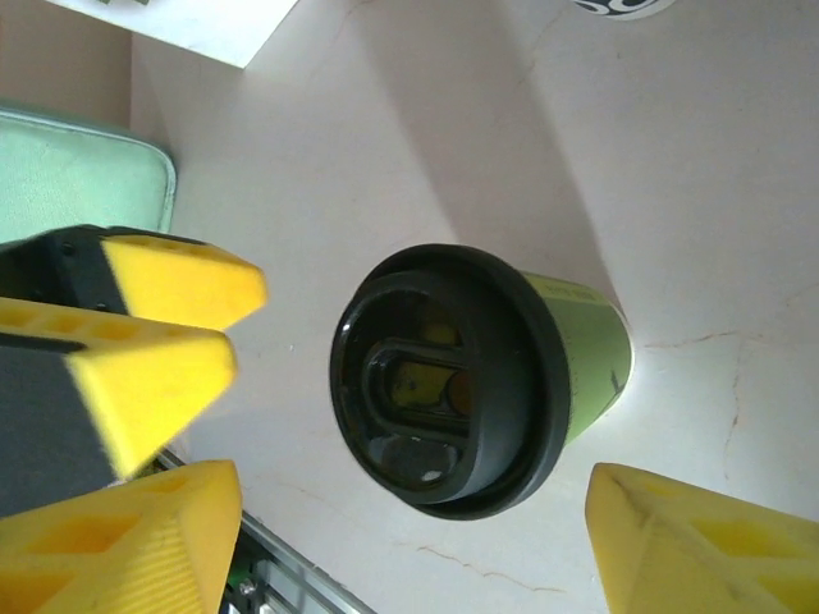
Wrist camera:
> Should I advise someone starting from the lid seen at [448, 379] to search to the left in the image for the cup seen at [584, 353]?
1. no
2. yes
1
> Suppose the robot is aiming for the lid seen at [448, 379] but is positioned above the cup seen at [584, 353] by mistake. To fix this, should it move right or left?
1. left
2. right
1
